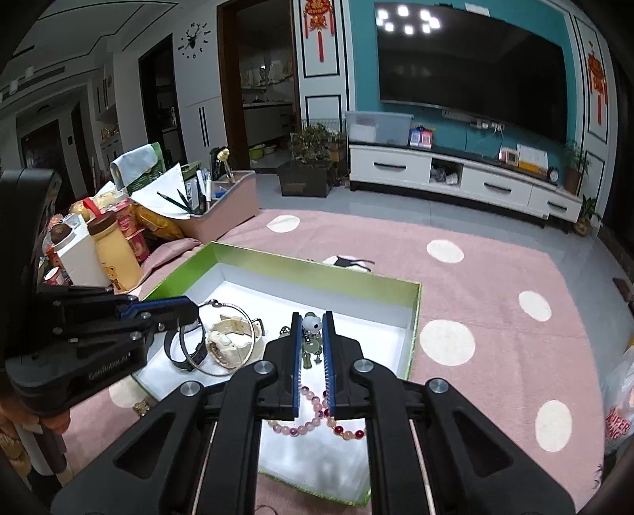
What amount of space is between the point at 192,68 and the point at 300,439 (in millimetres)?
3233

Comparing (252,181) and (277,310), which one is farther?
(252,181)

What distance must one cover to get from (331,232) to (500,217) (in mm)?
1700

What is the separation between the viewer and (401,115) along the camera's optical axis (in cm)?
136.9

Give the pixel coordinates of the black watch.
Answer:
(178, 349)

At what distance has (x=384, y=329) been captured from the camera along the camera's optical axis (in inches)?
10.60

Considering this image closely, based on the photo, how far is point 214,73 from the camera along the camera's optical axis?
1.903 m

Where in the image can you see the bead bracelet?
(317, 420)

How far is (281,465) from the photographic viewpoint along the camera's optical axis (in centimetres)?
15.0

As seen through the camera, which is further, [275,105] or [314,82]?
[275,105]

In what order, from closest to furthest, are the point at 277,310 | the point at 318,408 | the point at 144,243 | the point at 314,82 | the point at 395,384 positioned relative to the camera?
1. the point at 395,384
2. the point at 318,408
3. the point at 277,310
4. the point at 144,243
5. the point at 314,82

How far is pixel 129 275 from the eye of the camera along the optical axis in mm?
346

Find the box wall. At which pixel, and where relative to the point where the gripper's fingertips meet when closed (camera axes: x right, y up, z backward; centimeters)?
[317,269], offset (0.3, 2.3, -14.0)

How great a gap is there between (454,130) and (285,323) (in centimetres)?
198.4

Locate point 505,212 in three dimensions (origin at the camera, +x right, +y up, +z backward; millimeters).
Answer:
(1458, 339, -1417)

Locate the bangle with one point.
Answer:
(222, 337)

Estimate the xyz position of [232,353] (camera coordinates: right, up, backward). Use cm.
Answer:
(-8.1, -9.5, -21.8)

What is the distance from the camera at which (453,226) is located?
4.423 ft

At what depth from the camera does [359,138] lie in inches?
62.72

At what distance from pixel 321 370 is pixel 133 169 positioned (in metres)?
0.637

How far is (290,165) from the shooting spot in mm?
1775
